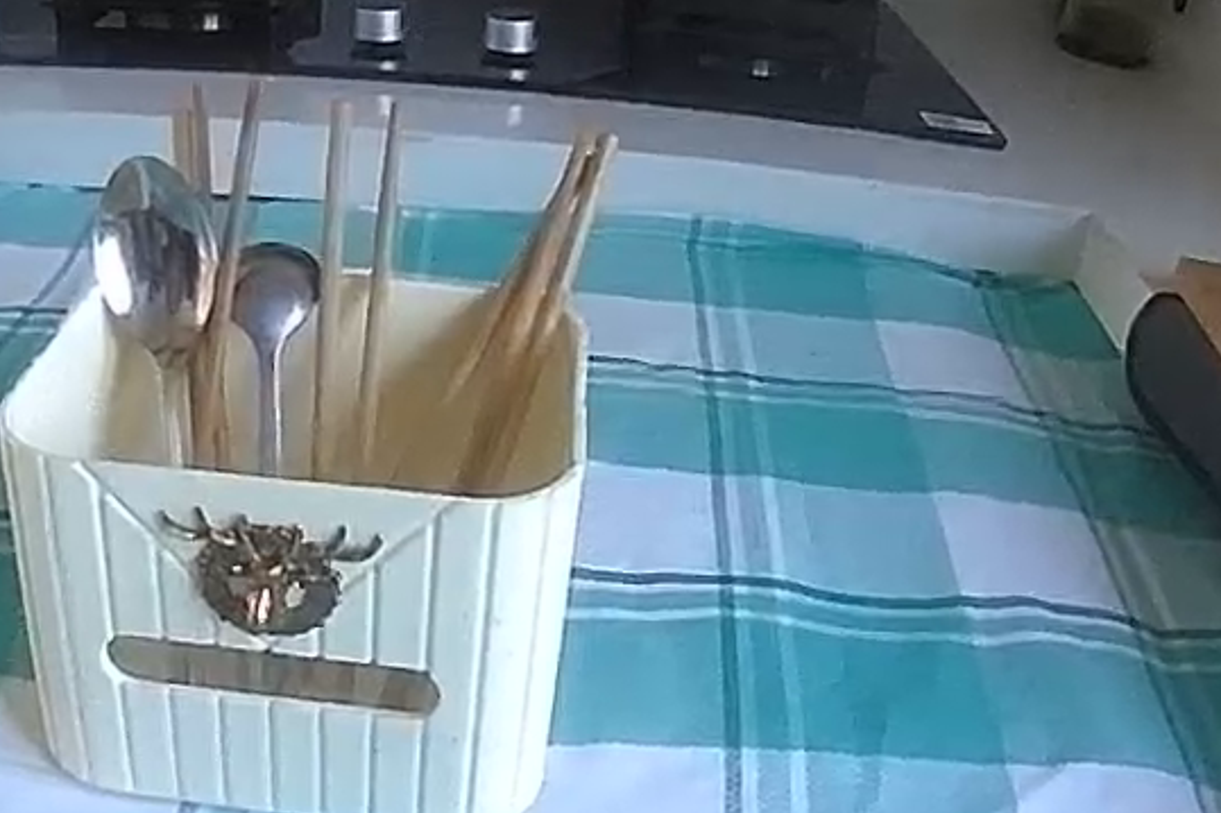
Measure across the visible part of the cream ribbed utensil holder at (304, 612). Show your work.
Physical size ≈ 15.5 cm
Edge pixels: (16, 558), (568, 577)
Size in the image = √((568 − 16)² + (577 − 558)²) = 552 px
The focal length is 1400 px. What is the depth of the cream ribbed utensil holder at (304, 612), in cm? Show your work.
Depth = focal length × physical size / size in the image = 1400 × 15.5 / 552 = 39.3 cm
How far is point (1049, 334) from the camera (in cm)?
74.7
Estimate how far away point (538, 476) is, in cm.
40.3
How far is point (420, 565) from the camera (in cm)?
36.5
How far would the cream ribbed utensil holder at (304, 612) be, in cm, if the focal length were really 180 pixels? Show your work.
Depth = focal length × physical size / size in the image = 180 × 15.5 / 552 = 5.1 cm
